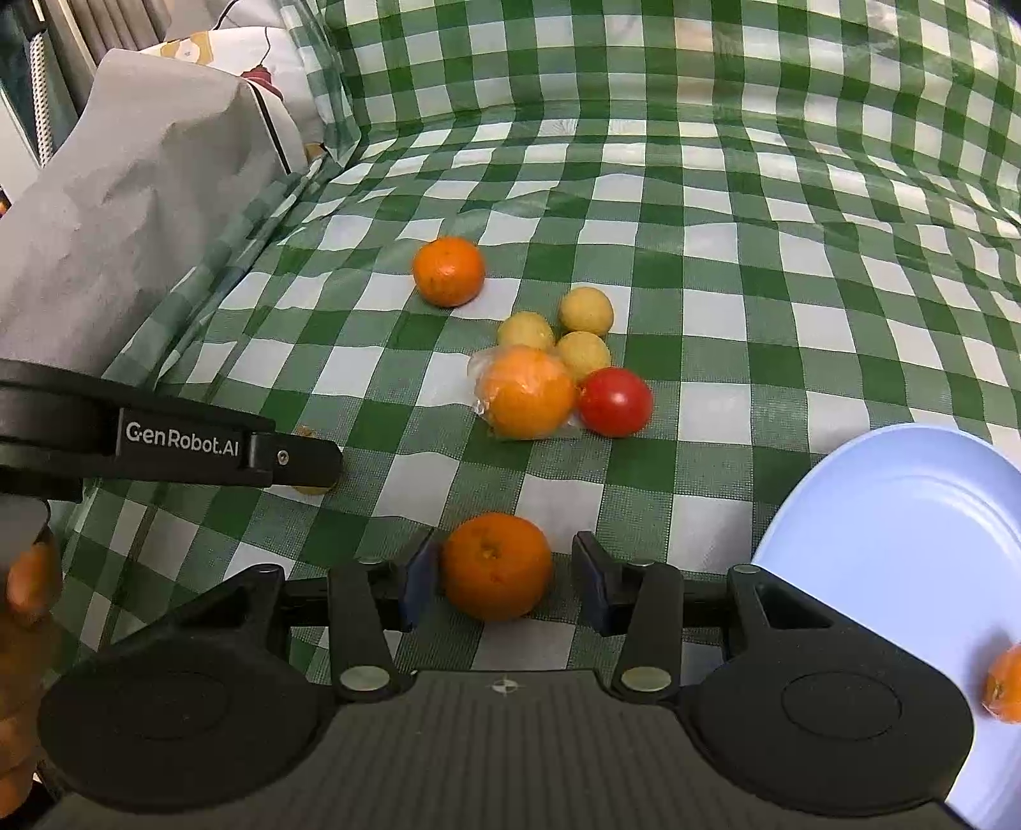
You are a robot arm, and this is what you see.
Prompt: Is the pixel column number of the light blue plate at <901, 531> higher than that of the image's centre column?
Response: yes

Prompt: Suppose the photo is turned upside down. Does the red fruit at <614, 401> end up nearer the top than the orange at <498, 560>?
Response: no

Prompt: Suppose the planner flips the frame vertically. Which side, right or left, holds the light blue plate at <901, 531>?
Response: right

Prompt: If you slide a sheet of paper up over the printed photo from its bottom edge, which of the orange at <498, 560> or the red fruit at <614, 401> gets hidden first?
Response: the orange

